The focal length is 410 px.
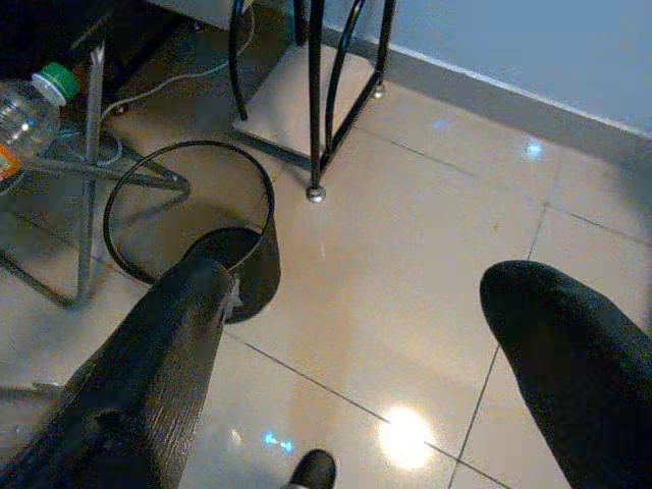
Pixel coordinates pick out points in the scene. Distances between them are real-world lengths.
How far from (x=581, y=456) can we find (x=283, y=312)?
2.385 feet

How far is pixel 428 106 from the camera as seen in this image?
37.66 inches

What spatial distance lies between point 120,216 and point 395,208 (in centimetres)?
51.9

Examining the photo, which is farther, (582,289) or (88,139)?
(88,139)

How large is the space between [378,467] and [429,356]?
20.2 centimetres

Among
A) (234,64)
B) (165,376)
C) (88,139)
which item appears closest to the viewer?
(165,376)

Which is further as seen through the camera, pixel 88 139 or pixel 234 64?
pixel 234 64

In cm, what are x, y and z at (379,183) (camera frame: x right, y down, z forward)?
(11.8, -12.5, 88.8)

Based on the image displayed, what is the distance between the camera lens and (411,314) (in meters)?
0.77

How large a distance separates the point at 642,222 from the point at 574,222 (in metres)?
0.13

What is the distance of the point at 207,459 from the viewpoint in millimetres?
682

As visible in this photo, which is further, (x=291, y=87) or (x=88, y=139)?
(x=291, y=87)

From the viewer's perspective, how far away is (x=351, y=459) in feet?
2.21

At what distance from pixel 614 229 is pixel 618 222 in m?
0.02

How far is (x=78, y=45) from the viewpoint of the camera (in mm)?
526

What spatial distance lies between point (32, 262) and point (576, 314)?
3.359ft

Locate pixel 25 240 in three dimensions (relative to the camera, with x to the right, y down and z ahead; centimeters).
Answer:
(-64.1, -0.2, 87.9)

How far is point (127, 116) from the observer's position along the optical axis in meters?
1.00

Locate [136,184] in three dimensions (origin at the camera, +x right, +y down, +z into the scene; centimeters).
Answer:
(-29.9, -9.0, 65.0)

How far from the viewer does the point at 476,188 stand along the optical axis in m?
0.87

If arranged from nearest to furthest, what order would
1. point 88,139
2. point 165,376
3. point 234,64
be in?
1. point 165,376
2. point 88,139
3. point 234,64

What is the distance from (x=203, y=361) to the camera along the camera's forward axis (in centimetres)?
8.1

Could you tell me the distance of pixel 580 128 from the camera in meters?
0.86
